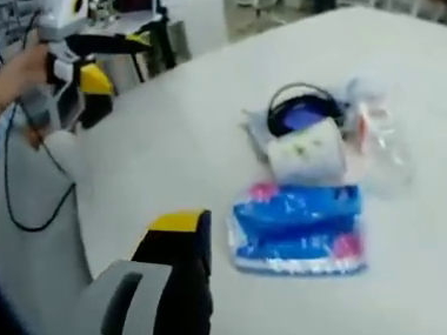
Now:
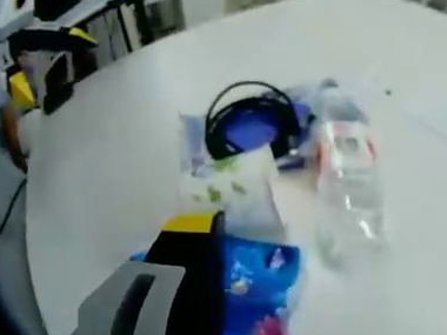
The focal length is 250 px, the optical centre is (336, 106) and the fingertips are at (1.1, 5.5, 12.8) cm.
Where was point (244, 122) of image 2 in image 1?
[296, 114]
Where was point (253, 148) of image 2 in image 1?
[319, 122]
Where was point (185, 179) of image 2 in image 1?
[271, 145]
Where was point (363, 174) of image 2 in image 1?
[394, 133]
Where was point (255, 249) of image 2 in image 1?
[325, 192]
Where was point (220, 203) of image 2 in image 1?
[306, 155]
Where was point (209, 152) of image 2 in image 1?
[275, 135]
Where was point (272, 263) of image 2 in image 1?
[339, 196]
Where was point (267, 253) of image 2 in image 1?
[334, 193]
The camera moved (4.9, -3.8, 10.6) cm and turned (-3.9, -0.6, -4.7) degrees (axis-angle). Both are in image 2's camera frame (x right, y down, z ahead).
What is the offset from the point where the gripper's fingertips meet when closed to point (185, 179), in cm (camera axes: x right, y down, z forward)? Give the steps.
Match in image 1: (271, 145)
Lens distortion: too large to triangulate
Estimated depth ~ 16.3 cm
Right of the camera ~ -11.8 cm
Down from the camera ~ 5.7 cm
Offset = (right, down, depth) - fingertips = (-11.8, 5.7, 16.3) - (1.1, 5.5, 12.8) = (-12.9, 0.2, 3.5) cm
Between the fingers? no
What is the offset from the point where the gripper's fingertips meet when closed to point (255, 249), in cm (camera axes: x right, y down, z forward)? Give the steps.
Match in image 1: (325, 192)
Lens distortion: too large to triangulate
Estimated depth ~ 16.9 cm
Right of the camera ~ -6.4 cm
Down from the camera ~ 11.5 cm
Offset = (right, down, depth) - fingertips = (-6.4, 11.5, 16.9) - (1.1, 5.5, 12.8) = (-7.5, 6.0, 4.1) cm
Between the fingers? no
